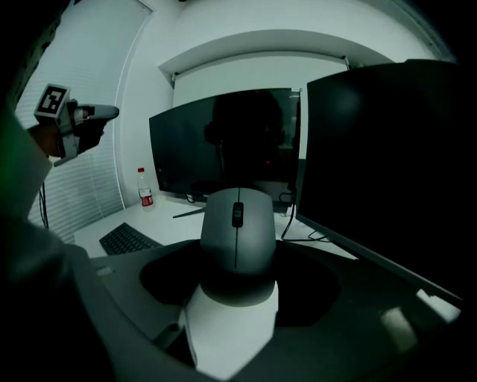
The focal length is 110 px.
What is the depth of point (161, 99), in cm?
62.2
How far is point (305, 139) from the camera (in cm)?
53.2
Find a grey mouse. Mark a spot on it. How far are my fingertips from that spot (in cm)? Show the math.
Where the fingertips would meet: at (232, 241), depth: about 10.7 cm
Grey mouse: at (237, 238), depth: about 7.3 cm
Ahead = object depth - fingertip depth = 7.3 - 10.7 = -3.4 cm
Right of the fingertips: about 0.6 cm
Down from the fingertips: about -1.9 cm
Total distance = sqrt(ahead^2 + right^2 + down^2) = sqrt((-3.4)^2 + 0.6^2 + (-1.9)^2) = 3.9 cm
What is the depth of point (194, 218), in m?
0.453
